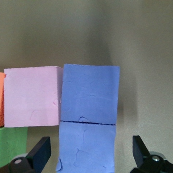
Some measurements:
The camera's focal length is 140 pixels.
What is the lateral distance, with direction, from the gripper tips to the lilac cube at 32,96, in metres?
0.062 metres left

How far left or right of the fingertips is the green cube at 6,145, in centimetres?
9.9 centimetres left

